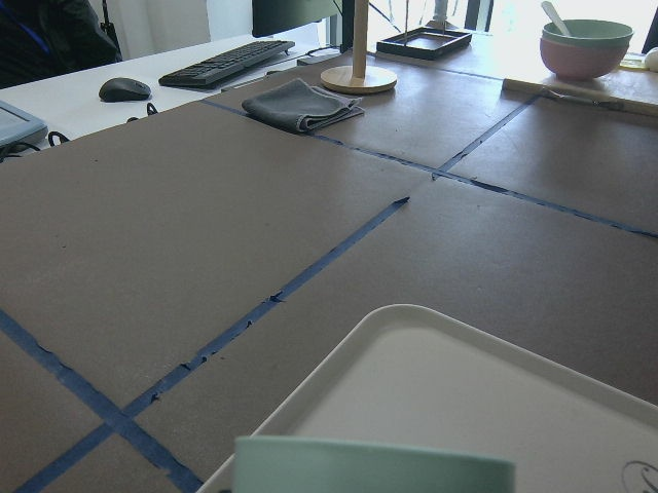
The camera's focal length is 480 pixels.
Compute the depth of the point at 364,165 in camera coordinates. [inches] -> 20.9 inches
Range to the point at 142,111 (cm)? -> 94.7 centimetres
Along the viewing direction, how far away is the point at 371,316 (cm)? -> 31.4 centimetres
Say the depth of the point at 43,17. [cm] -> 124.5 centimetres
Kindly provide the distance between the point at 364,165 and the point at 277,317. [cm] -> 25.7 centimetres
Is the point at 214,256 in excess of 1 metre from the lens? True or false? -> False
